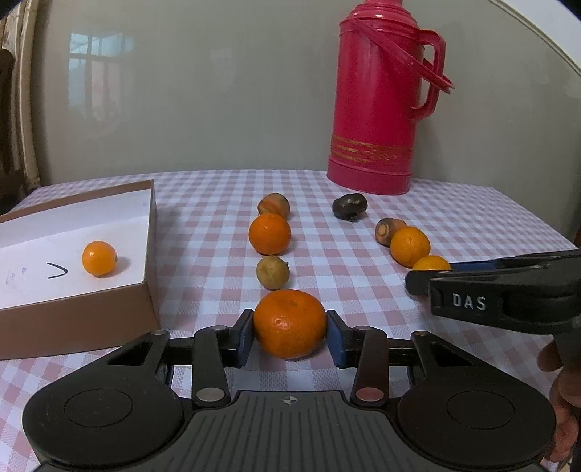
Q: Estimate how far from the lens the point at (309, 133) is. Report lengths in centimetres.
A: 49.5
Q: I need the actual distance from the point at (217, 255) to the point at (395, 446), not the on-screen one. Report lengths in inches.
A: 8.7
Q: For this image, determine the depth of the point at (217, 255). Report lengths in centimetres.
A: 24.2
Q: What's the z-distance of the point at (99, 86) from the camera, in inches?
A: 15.3
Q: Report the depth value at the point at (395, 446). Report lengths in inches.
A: 1.7
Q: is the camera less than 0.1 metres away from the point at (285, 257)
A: No.
